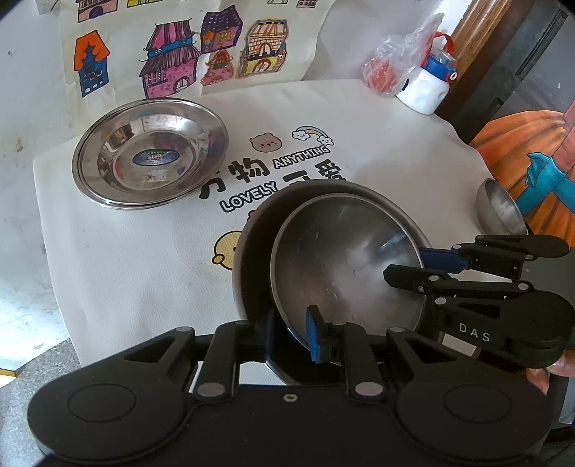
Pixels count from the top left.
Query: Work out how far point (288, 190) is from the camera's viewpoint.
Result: Around 19.1 centimeters.
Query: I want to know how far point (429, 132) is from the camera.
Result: Around 46.2 centimeters.
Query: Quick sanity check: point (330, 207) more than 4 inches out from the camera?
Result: Yes.
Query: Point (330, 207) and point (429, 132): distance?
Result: Around 42.8 centimeters.
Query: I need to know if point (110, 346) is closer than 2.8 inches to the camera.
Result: No.
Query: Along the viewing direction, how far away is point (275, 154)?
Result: Around 30.3 centimeters.
